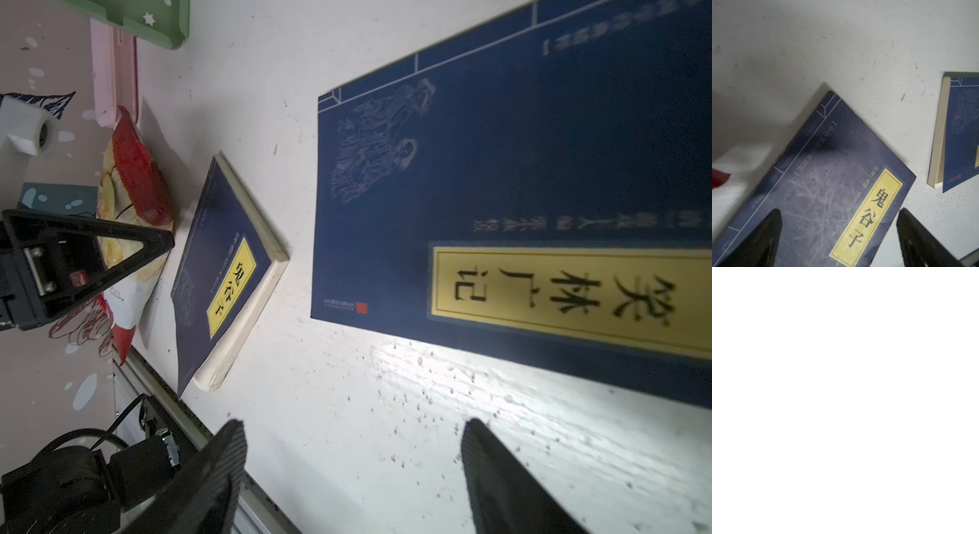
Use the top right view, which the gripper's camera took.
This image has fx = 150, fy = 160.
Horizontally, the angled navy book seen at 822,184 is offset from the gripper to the left.
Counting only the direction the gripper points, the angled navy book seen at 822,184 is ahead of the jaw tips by 32 mm.
